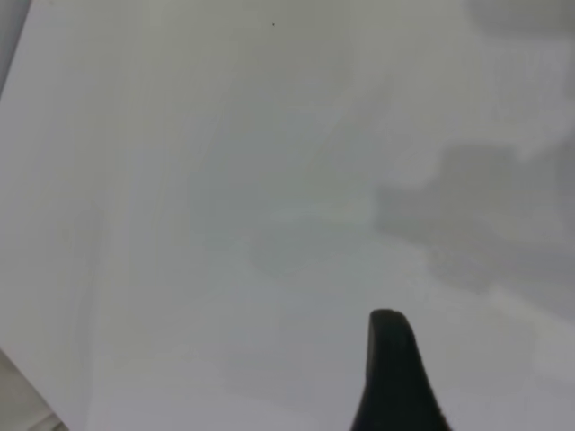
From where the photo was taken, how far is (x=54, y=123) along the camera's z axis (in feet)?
1.031

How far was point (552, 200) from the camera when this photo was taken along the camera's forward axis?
20.3 centimetres

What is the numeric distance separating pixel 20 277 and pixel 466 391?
11.79 inches

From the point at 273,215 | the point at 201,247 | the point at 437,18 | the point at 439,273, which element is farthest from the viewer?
the point at 201,247

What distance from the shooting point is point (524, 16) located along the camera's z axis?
0.188 meters

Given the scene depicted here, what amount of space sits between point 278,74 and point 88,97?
117mm

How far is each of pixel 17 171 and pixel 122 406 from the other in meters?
0.169

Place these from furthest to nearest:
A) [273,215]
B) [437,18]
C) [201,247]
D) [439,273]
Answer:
[201,247] → [273,215] → [439,273] → [437,18]

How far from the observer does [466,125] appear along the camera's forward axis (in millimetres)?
208

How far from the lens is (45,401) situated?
438 millimetres

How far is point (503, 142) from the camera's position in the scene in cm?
20.4

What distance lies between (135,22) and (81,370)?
9.58 inches

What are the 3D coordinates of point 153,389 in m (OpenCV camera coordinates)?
(-0.090, 0.107, 0.354)

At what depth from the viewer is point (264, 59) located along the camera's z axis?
239mm

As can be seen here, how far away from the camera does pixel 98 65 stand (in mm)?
284

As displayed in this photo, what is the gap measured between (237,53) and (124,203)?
0.115 meters

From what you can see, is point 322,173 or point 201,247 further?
point 201,247

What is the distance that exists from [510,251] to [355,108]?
84mm

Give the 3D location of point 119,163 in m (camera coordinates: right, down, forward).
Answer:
(-0.095, -0.032, 0.301)

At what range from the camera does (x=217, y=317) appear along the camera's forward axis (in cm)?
30.6

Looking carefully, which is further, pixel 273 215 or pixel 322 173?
pixel 273 215

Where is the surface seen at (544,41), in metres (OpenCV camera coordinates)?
(0.085, -0.061, 0.187)
